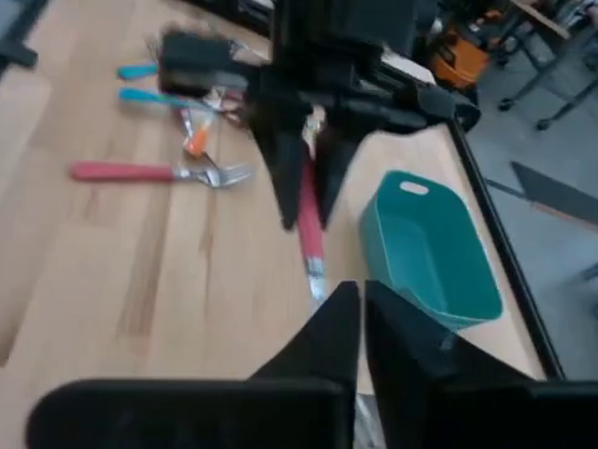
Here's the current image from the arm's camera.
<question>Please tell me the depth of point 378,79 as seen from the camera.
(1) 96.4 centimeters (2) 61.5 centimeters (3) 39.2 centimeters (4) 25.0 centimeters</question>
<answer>4</answer>
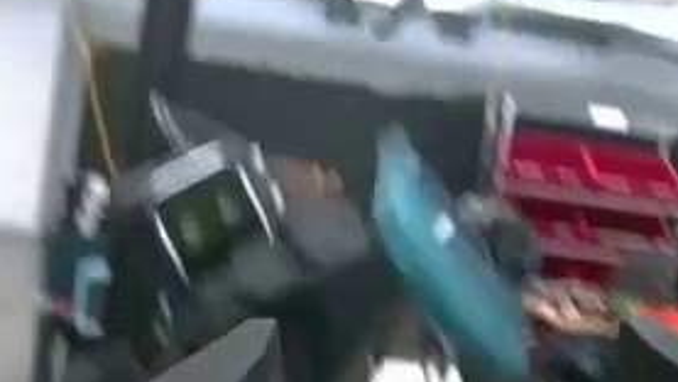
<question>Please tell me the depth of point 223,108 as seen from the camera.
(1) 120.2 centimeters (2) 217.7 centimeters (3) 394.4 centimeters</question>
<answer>3</answer>
